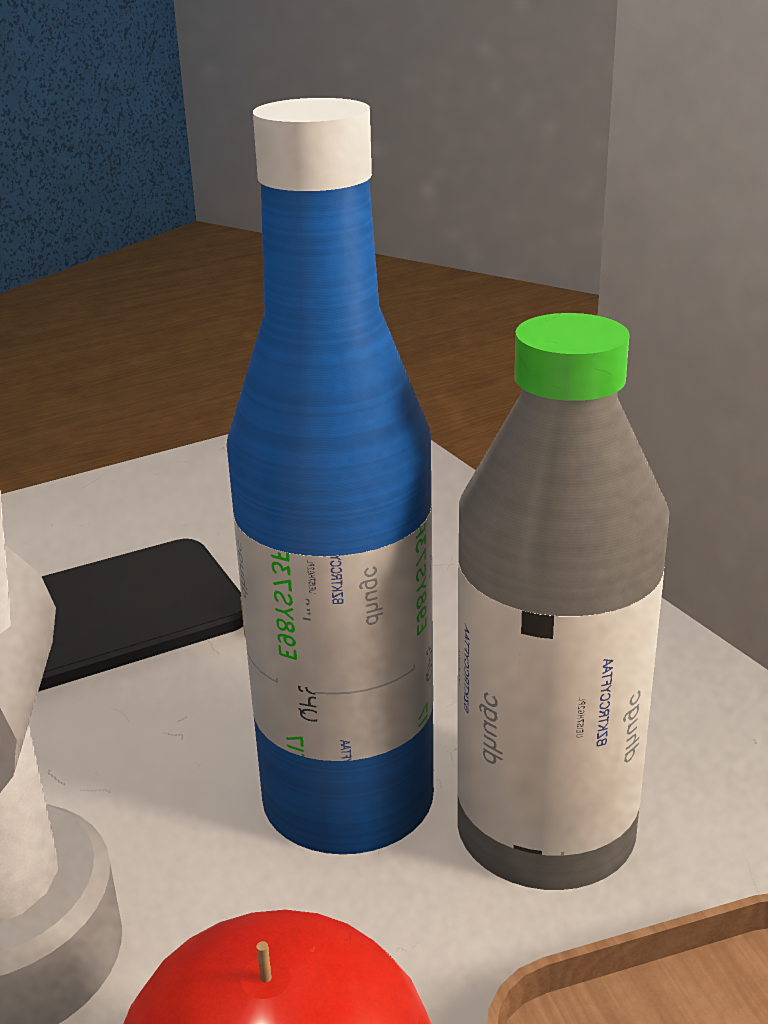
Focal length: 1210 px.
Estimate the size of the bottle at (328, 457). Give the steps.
True span ≈ 23.4 cm
Endpoints: (323, 98), (334, 853)
Span in the image = √((334 - 323)² + (853 - 98)²) = 755 px
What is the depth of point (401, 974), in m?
0.289
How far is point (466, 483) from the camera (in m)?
0.621
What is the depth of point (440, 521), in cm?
58.8
